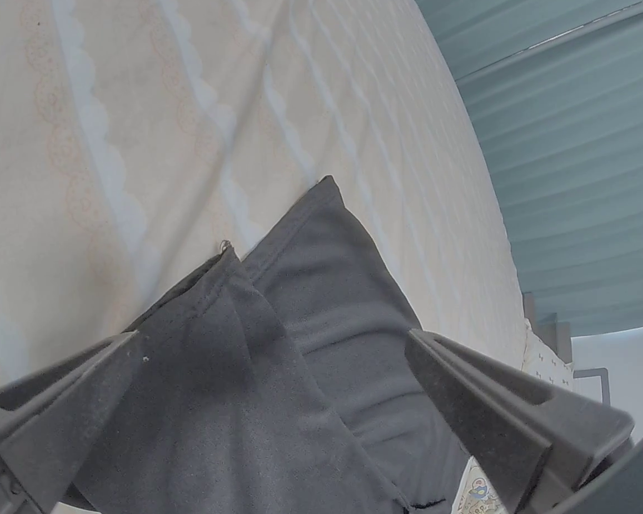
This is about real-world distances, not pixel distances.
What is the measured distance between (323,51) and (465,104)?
4.560ft

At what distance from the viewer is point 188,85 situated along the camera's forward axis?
0.493ft

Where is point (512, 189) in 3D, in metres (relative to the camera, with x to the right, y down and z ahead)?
(1.054, -0.318, 1.428)

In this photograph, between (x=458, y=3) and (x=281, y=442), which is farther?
(x=458, y=3)

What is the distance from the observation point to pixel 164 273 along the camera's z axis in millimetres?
137

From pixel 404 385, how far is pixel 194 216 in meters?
0.28

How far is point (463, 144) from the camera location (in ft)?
2.57

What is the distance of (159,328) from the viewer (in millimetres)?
128

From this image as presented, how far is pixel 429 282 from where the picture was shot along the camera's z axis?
40.8 cm

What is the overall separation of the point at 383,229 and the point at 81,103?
0.29m

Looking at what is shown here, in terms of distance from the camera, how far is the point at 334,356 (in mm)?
229

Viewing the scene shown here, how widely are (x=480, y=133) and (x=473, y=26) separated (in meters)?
0.55

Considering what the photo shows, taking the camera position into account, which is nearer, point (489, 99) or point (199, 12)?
point (199, 12)

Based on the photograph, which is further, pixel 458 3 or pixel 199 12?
pixel 458 3

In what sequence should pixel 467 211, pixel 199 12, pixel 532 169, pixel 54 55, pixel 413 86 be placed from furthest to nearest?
pixel 532 169
pixel 467 211
pixel 413 86
pixel 199 12
pixel 54 55

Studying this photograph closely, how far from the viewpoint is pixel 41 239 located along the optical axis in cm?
9.1

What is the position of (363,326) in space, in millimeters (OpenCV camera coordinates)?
(37, 61, 257)

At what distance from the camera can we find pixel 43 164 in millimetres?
90

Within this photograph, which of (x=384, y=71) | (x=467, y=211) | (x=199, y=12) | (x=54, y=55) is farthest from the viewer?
(x=467, y=211)

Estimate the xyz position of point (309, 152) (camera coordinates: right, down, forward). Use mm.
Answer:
(-9, -89, 236)

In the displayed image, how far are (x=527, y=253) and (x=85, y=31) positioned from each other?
2.02 m

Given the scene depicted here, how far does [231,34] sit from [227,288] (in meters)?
0.20

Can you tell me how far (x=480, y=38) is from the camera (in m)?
1.09
